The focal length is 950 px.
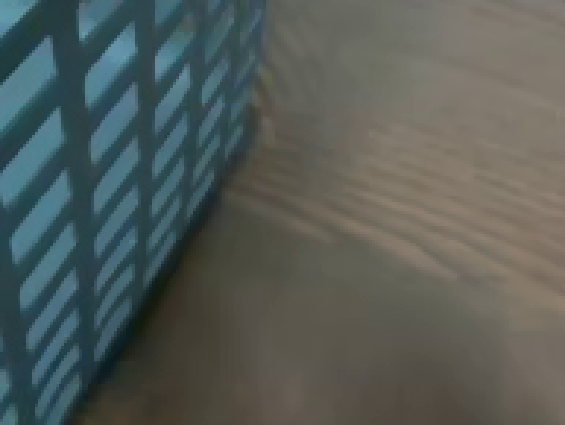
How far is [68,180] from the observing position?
257 millimetres

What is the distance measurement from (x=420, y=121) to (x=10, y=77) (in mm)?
315

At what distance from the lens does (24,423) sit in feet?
1.028

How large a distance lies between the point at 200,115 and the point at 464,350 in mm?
156

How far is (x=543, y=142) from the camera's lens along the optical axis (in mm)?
491

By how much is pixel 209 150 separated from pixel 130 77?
0.405ft

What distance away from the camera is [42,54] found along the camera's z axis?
10.83 inches

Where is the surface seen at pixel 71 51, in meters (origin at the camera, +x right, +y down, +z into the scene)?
(-0.048, -0.037, 0.224)

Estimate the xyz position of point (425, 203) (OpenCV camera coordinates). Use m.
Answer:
(0.071, -0.005, 0.463)

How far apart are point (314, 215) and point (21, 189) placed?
23.7 cm

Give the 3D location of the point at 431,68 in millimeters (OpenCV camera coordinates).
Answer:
(84, -80, 522)

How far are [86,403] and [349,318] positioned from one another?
115 mm

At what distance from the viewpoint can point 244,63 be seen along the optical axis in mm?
383

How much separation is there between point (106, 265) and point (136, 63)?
0.270 feet

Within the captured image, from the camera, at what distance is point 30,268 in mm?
256

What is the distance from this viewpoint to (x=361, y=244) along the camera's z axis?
0.447m

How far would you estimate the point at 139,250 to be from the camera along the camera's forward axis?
1.143 feet

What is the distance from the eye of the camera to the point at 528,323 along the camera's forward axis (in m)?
0.421
